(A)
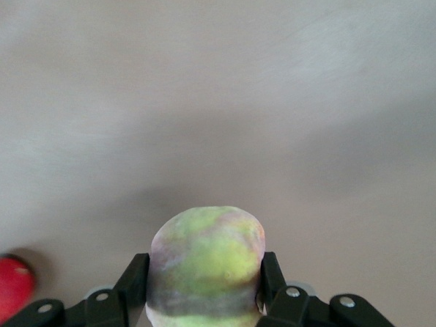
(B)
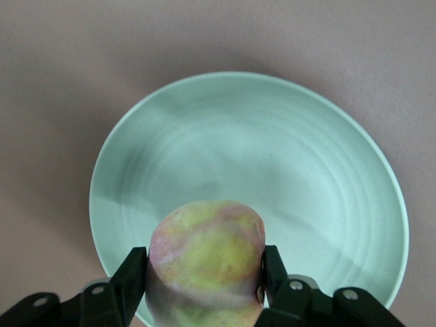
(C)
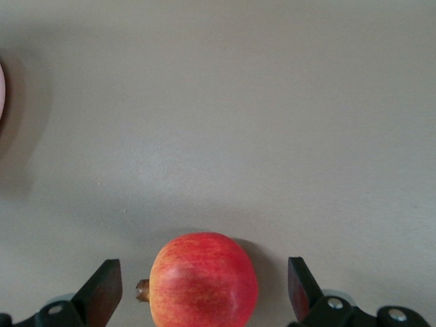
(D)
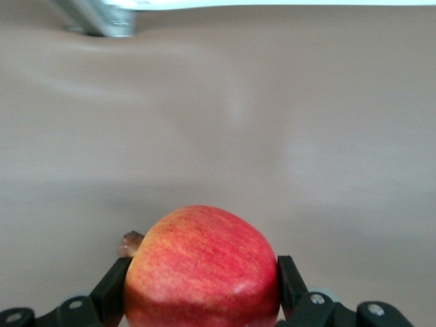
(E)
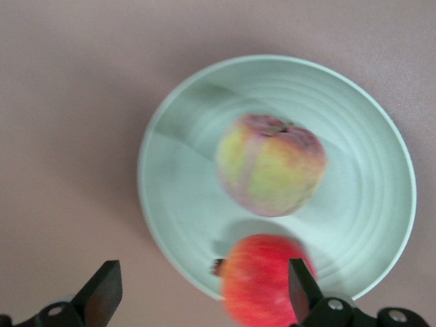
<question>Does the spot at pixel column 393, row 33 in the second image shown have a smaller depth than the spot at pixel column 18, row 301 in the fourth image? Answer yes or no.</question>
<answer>yes</answer>
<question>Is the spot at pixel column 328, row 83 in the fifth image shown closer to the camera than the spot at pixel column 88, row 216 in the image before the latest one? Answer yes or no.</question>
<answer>yes</answer>
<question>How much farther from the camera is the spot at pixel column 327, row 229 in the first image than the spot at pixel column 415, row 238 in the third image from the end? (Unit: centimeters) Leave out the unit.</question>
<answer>12.9</answer>
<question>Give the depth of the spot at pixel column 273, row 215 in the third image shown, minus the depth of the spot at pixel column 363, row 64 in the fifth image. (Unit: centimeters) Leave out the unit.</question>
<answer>3.3</answer>
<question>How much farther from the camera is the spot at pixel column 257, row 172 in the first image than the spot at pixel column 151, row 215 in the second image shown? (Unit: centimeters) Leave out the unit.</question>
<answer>9.1</answer>
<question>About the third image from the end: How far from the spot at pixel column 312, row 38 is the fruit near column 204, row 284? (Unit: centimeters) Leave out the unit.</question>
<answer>23.2</answer>
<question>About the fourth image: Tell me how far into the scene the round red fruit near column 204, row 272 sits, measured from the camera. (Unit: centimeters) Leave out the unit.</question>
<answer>11.4</answer>
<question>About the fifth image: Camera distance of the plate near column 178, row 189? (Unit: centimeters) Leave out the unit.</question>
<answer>27.6</answer>
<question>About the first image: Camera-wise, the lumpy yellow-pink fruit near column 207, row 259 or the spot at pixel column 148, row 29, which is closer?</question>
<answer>lumpy yellow-pink fruit near column 207, row 259</answer>
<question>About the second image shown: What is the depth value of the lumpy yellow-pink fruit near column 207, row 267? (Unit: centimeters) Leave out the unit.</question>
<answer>12.6</answer>
